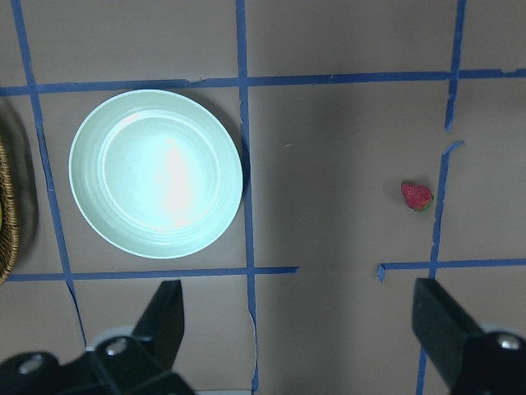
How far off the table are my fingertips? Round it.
31 centimetres
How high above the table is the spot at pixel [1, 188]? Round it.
2 centimetres
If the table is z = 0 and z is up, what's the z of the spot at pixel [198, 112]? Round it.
2 centimetres
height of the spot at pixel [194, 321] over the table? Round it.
0 centimetres
